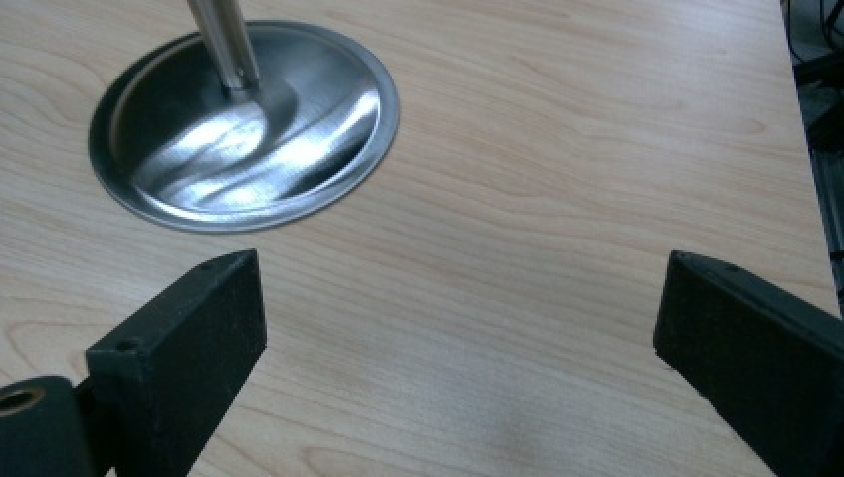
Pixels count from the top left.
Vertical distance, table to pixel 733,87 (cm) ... 0
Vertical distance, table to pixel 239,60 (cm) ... 3
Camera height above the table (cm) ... 15
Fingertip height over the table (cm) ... 5
